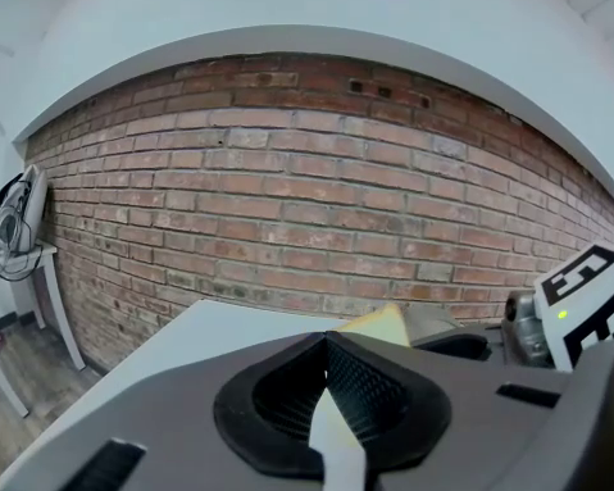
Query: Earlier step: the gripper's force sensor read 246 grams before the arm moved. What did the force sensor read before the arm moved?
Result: 246 grams
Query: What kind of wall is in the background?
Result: The background is a wall of reddish bricks with pale mortar.
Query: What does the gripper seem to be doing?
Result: It seems to be handling a pale, yellowish item over a white table.
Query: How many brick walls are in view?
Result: One brick wall
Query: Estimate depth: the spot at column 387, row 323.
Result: The spot at column 387, row 323 sits about 0.142 m away.
